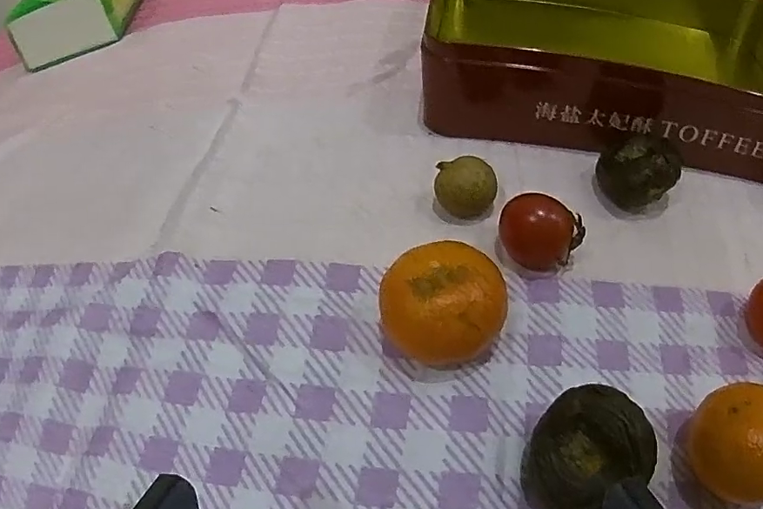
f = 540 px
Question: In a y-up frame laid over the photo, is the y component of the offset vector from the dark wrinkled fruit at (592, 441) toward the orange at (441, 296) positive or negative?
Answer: positive

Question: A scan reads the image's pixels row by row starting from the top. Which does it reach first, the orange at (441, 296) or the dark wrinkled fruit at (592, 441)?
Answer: the orange

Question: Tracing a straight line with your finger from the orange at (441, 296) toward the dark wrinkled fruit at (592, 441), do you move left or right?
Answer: right

